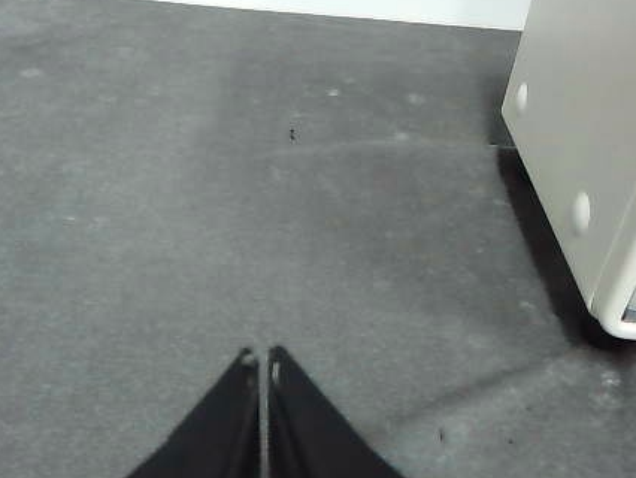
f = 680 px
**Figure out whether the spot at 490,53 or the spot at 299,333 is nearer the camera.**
the spot at 299,333

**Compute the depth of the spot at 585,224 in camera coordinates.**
30.2 cm

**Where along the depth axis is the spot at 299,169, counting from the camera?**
42.6 cm

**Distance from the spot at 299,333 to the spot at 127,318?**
7.7 cm

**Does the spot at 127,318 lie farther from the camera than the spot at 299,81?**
no

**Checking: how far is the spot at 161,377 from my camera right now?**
27.5 cm

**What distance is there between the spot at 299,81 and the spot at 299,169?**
14.6 cm

